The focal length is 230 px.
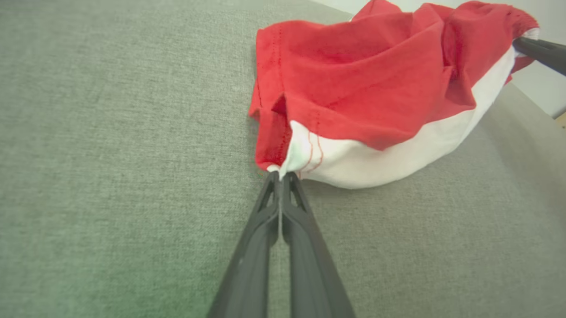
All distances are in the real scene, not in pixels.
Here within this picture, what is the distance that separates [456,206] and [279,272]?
0.149 m

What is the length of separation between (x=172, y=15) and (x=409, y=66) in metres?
0.191

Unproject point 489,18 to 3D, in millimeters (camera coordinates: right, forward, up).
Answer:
(184, 199, 126)

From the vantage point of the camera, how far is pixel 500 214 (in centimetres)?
18.3

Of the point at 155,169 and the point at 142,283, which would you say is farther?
the point at 155,169

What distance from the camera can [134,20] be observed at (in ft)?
0.558

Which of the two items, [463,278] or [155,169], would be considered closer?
[155,169]

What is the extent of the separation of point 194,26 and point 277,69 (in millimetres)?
86

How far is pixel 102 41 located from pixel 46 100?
0.059 meters

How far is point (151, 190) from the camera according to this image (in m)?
0.106

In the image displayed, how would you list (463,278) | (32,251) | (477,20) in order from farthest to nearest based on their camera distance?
(477,20), (463,278), (32,251)

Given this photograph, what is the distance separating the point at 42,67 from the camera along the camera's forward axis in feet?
0.399

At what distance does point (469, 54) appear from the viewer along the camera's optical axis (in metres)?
0.194

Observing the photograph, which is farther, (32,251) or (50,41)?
(50,41)

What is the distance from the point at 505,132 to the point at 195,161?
0.343m

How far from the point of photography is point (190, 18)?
7.59 inches

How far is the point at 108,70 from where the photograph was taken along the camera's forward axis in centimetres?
13.4

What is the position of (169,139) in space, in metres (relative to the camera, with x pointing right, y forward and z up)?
(-0.062, 0.122, 0.011)

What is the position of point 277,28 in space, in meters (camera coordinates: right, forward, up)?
(-0.004, 0.171, 0.097)

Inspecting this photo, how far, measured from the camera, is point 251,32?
0.208 meters

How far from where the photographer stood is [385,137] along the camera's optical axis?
0.136 m

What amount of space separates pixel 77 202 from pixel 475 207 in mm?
259

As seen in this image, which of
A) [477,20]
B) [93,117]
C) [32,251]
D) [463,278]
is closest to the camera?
[32,251]
